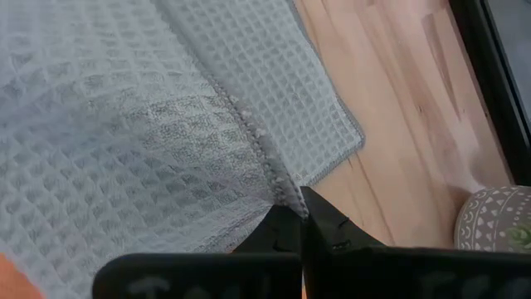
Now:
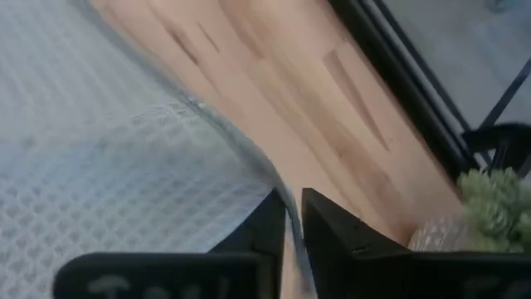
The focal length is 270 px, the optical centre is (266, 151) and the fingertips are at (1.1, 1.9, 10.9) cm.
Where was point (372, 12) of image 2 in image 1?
out of view
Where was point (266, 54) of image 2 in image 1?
[377, 2]
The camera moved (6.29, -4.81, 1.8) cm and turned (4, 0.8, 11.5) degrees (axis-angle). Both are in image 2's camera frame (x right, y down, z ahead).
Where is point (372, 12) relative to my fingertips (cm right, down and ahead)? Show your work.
Same point in image 1: out of view, so can't triangulate
Depth by eye ≈ 24.5 cm
Right of the camera ≈ 9.7 cm
Down from the camera ≈ -12.8 cm
Offset = (right, down, depth) − fingertips = (9.7, -12.8, 24.5) − (1.1, 1.9, 10.9) = (8.6, -14.7, 13.6) cm
Between the fingers? no
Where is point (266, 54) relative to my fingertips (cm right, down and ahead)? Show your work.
Same point in image 1: (377, 2)
Lens distortion: small
With the camera's turn undone = (377, 2) rotated by (-4, -0.8, -11.5) degrees = (340, 9)
Parallax in x = 340 − 266 = 74 px
Pixels from centre = 340 − 266 = 74 px
Depth = (focal length × move right − pixels from centre × move ahead) ÷ parallax = (270 × 6.29 − 74 × 1.8) ÷ 74 = (1698.3 − 133.2) ÷ 74 = 1565.1 ÷ 74 = 21.1 cm
Right of the camera = (x − centre x) × depth ÷ focal length = (266 − 266) × 21.1 ÷ 270 = 0.0 cm
Down from the camera = (y − centre y) × depth ÷ focal length = (54 − 151) × 21.1 ÷ 270 = -7.6 cm
Offset = (right, down, depth) − fingertips = (0.0, -7.6, 21.1) − (1.1, 1.9, 10.9) = (-1.1, -9.5, 10.2) cm
Between the fingers? no
